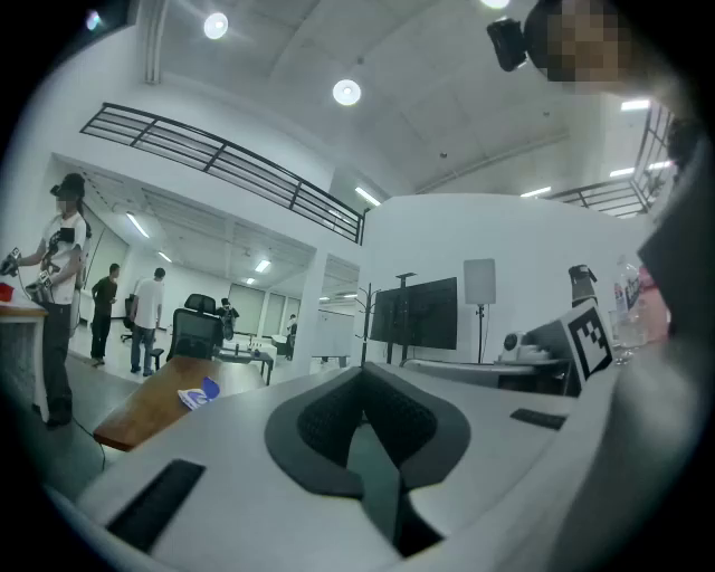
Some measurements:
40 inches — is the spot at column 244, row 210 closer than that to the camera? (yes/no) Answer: no
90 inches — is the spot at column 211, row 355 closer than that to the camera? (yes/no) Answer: yes
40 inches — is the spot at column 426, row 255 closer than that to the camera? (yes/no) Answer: no
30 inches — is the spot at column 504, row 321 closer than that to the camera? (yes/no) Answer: no
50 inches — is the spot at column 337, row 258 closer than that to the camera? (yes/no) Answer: no
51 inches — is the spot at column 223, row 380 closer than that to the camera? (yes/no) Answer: yes
